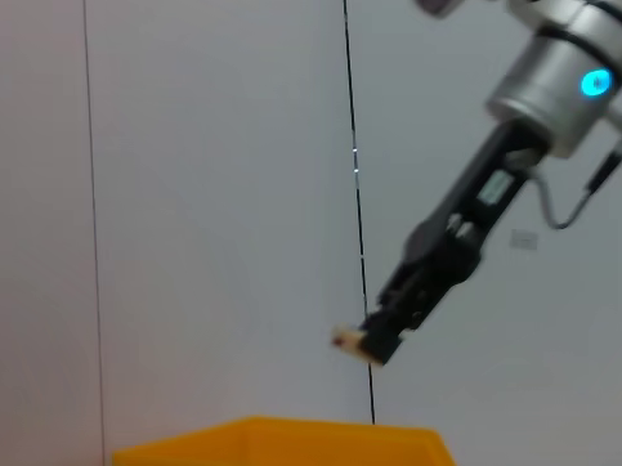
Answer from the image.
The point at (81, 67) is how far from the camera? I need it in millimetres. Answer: 627 millimetres
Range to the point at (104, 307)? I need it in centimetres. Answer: 62.0 centimetres
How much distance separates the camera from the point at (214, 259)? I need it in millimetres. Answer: 730 millimetres
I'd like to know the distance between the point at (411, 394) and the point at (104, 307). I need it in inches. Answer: 16.5 inches
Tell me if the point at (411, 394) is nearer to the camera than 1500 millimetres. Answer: Yep
